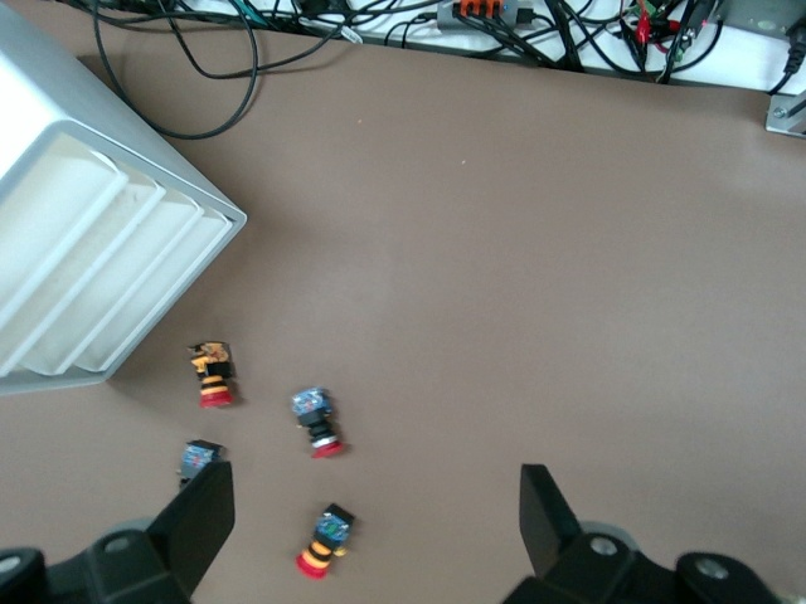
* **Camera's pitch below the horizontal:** 82 deg
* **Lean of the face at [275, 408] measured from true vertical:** 90 deg
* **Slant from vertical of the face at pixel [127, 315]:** 1 deg
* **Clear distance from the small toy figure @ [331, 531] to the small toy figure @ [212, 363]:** 7 in
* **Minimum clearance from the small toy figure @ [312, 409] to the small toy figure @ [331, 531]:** 2 in
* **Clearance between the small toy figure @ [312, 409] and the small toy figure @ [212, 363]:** 3 in
